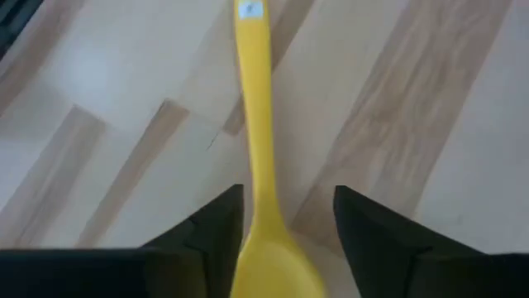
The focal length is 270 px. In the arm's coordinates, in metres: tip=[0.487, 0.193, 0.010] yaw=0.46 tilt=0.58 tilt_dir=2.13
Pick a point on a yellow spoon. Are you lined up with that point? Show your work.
Yellow spoon: pixel (276, 274)
Where the gripper would land: (289, 197)
Offset right in the picture ≈ -0.006 m
Offset up in the picture ≈ -0.030 m
Picture right, in the arm's axes = (cos(yaw), sin(yaw)) = (cos(0.46), sin(0.46)) = (0.896, 0.444)
Picture up, in the arm's axes = (-sin(yaw), cos(yaw)) = (-0.444, 0.896)
Move = offset right · picture right + offset up · picture up = -0.006 · (0.896, 0.444) + (-0.030) · (-0.444, 0.896) = (0.008, -0.030) m
Goal = tip + move = (0.487, 0.193) + (0.008, -0.030) = (0.495, 0.163) m
Length of the move = √(0.008² + (-0.030)²) = 0.031 m
Lined up (within 0.02 m)? 0.031 ≥ 0.02, so no
